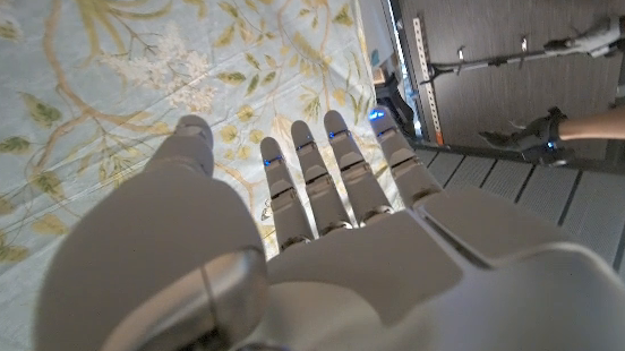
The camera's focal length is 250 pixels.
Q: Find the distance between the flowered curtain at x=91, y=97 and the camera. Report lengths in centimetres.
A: 35.1
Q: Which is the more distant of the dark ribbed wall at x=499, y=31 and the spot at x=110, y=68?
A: dark ribbed wall at x=499, y=31
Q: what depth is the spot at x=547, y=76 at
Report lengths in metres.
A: 1.208
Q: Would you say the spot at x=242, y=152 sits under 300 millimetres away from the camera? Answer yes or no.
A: No
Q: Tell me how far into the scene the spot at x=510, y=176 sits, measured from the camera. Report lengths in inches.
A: 62.0
